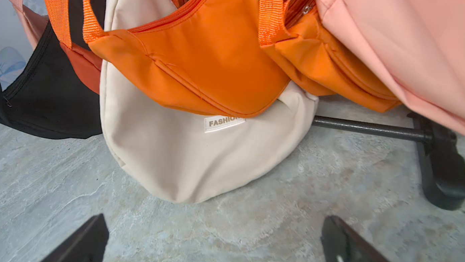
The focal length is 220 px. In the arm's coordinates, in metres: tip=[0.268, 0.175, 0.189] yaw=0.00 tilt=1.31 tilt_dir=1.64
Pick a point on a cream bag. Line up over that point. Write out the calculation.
Cream bag: at (189, 156)
Where the gripper would land: below the picture
Offset right in the picture ≈ -0.065 m
Offset up in the picture ≈ 0.116 m
Picture right, in the arm's axes = (cos(yaw), sin(yaw)) = (cos(0.00), sin(0.00)) = (1.000, 0.000)
Picture up, in the arm's axes = (-sin(yaw), cos(yaw)) = (0.000, 1.000)
Move = offset right × picture right + offset up × picture up = -0.065 × (1.000, 0.000) + 0.116 × (0.000, 1.000) = (-0.065, 0.116) m
Goal = tip + move = (0.268, 0.175) + (-0.065, 0.116) = (0.203, 0.291) m
Distance to move = √((-0.065)² + 0.116²) = 0.133 m
Lined up before moving (within 0.02 m)? 0.133 ≥ 0.02, so no
